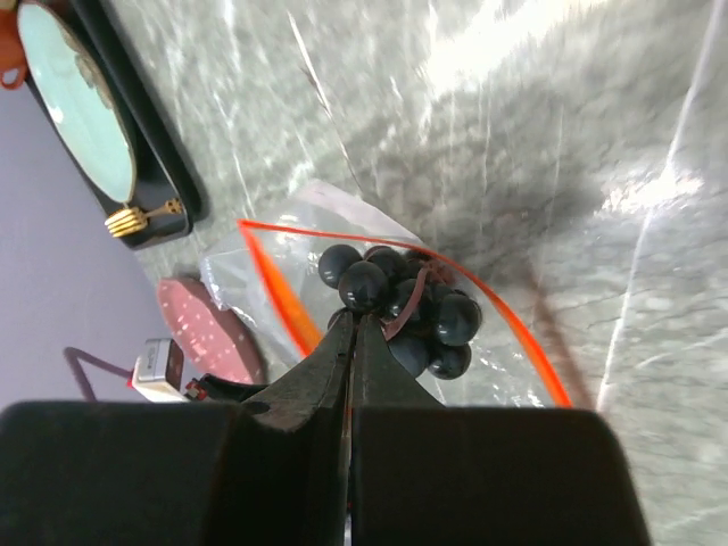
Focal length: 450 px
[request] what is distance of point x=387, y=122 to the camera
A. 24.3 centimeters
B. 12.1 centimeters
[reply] A. 24.3 centimeters
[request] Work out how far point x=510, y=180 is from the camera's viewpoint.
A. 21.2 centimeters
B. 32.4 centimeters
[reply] A. 21.2 centimeters
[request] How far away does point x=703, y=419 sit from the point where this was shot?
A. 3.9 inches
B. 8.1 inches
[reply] B. 8.1 inches
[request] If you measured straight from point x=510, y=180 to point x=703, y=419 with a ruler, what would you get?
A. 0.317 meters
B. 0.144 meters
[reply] B. 0.144 meters
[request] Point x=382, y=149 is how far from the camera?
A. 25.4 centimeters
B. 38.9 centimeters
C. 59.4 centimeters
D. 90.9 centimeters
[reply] A. 25.4 centimeters
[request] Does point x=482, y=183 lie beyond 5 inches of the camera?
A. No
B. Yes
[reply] B. Yes
